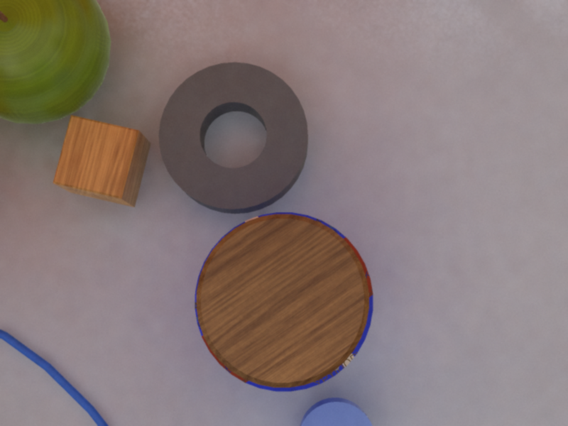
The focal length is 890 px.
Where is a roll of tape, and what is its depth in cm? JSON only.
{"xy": [218, 100], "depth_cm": 42.4}
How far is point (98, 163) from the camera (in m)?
0.408
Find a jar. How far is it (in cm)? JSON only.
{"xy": [284, 302], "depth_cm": 32.9}
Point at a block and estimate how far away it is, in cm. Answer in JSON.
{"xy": [102, 161], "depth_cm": 40.8}
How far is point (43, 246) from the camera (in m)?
0.438
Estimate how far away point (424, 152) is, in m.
0.438
